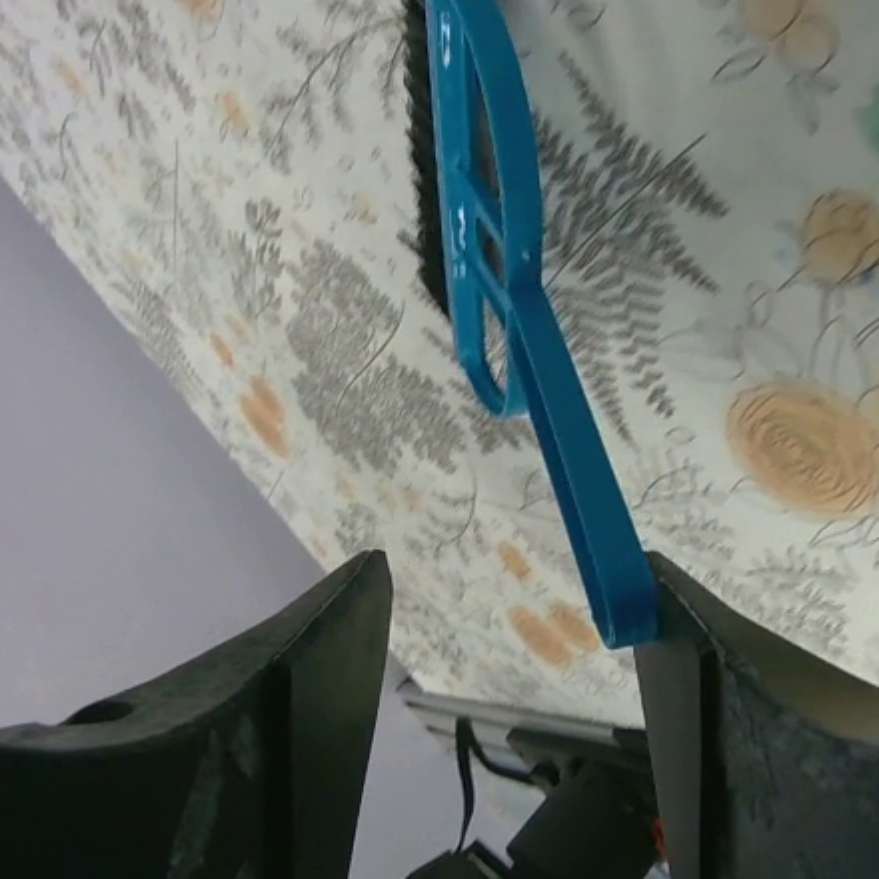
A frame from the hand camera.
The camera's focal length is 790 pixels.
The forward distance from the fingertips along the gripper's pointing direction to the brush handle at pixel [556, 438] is 13 millimeters.
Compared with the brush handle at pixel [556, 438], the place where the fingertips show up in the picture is lower.
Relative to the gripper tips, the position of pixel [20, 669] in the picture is lower.
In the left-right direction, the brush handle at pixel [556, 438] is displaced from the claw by 9 millimeters to the right.
